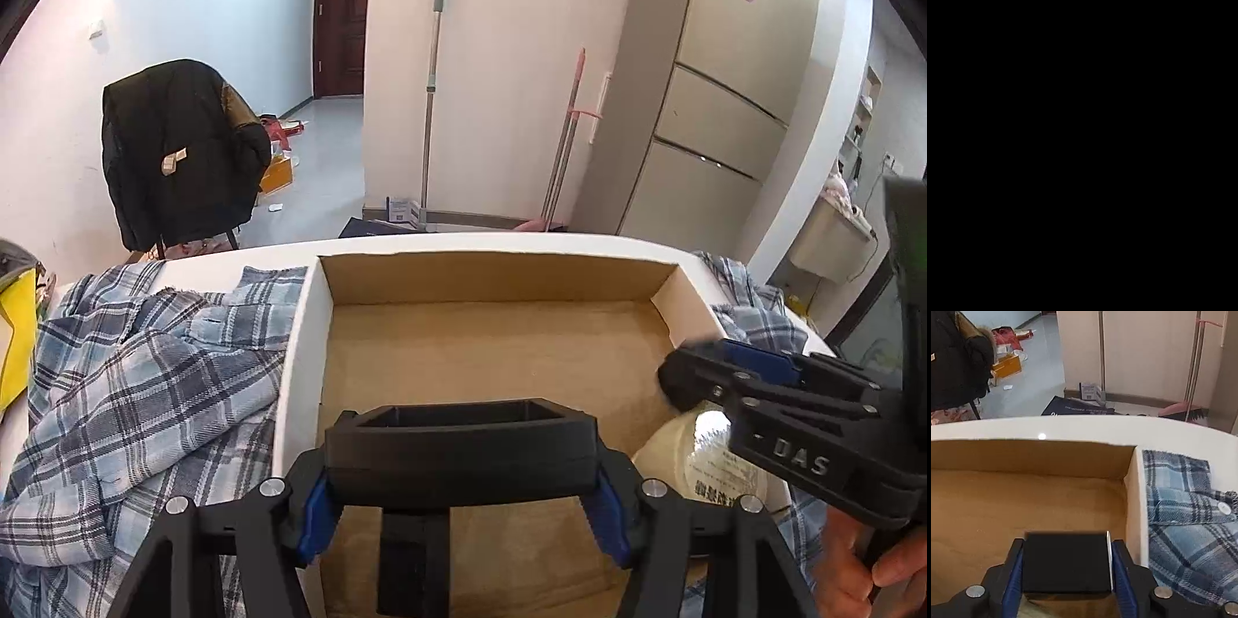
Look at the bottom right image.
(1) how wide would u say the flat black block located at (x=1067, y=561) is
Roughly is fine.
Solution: about 4 centimetres
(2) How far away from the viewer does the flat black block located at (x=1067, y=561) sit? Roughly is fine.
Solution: about 10 centimetres
